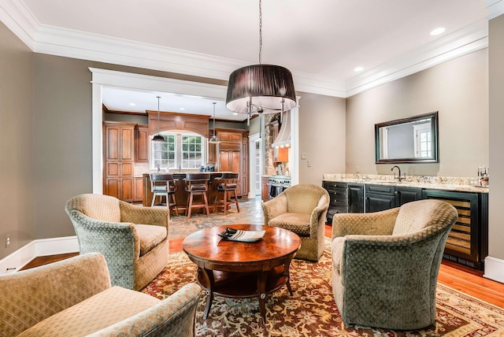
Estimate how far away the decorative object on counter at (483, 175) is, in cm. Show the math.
Opposite edges: (483, 165), (484, 187)
True size ≈ 25.6 cm
Apparent size = √((484 - 483)² + (187 - 165)²) = 22 px
Focal length ≈ 240 px
Distance = focal length × true size / apparent size = 240 × 25.6 / 22 = 279.3 cm
